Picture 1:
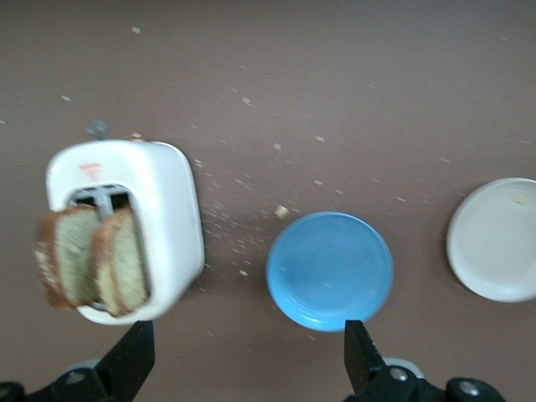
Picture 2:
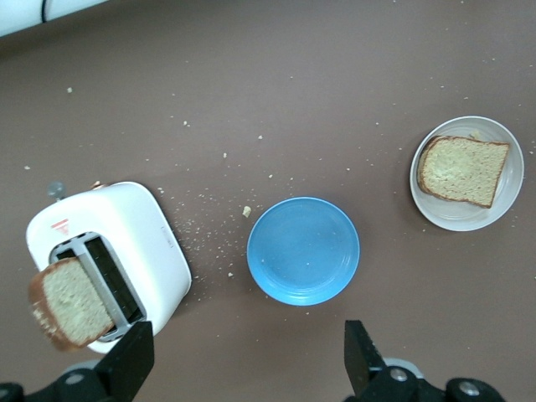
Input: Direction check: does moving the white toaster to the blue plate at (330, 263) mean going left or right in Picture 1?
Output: right
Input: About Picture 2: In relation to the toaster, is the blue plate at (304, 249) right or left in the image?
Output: right
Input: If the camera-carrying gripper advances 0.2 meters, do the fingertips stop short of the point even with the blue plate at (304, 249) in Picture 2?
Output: yes
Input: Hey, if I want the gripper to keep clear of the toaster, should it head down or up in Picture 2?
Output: down
